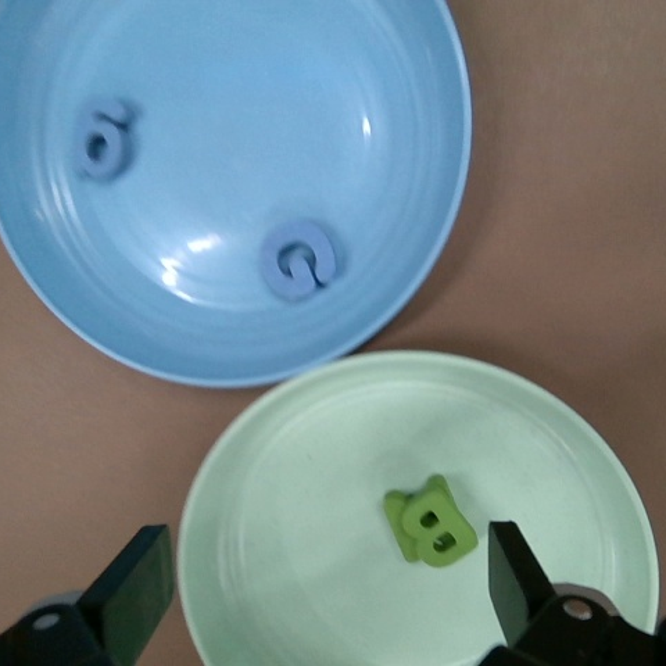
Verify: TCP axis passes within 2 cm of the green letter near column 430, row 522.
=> no
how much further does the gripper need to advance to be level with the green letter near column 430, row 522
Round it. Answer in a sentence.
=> Along the tool axis, the green letter near column 430, row 522 sits beyond the tool tip by 6 cm.
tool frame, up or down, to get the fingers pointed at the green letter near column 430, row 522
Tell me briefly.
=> Shift down.
